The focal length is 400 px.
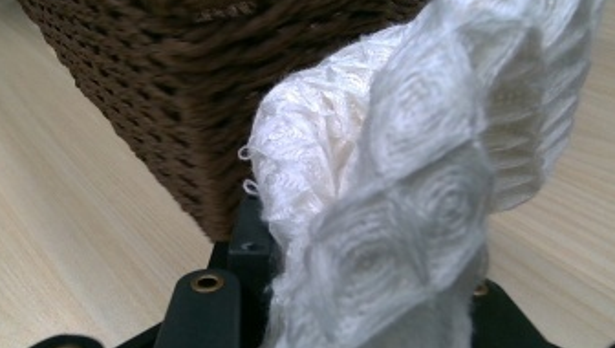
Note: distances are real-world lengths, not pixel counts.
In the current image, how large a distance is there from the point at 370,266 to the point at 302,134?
0.099 feet

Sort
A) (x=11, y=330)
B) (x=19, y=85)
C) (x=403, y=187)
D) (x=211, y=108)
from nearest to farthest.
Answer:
(x=403, y=187) → (x=211, y=108) → (x=11, y=330) → (x=19, y=85)

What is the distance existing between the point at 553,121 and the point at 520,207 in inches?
6.20

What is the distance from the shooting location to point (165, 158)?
7.37 inches

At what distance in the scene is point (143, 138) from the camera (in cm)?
19.7

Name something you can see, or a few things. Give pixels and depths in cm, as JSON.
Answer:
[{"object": "crumpled white knitted cloth", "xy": [418, 154], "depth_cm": 5.7}]

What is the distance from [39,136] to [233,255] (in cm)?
22.7

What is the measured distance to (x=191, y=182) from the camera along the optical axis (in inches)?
6.83

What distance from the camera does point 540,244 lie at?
0.195m

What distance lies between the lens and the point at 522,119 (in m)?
0.067

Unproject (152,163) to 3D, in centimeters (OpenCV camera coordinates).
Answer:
(-8.5, -0.6, 21.2)

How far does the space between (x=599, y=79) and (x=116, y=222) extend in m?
0.318

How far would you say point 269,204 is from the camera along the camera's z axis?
0.253ft

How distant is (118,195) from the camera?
0.211m

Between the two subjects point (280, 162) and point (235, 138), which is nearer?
point (280, 162)

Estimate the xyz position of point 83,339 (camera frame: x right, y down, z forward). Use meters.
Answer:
(-0.037, 0.027, 0.061)

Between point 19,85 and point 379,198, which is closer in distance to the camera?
point 379,198

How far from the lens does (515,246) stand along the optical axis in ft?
0.637
